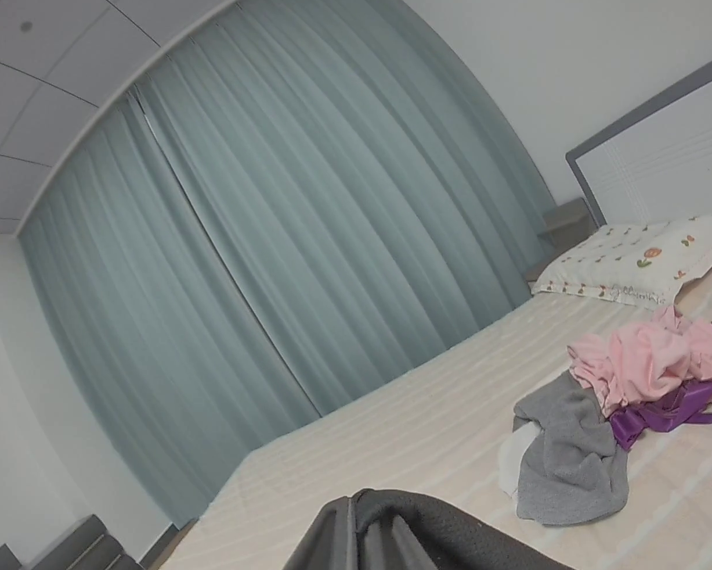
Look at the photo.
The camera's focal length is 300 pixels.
additional distance point (99, 273) beyond point (535, 475): 1.36 m.
which farther point (296, 497) or point (169, 120): Point (169, 120).
sensor-to-point (610, 455) distance: 0.26 m.
point (299, 312) depth from viewpoint: 1.54 m.
measured distance point (99, 273) to point (169, 120): 1.09 m.
estimated 3D distance, point (296, 497) to point (610, 455): 0.70 m.
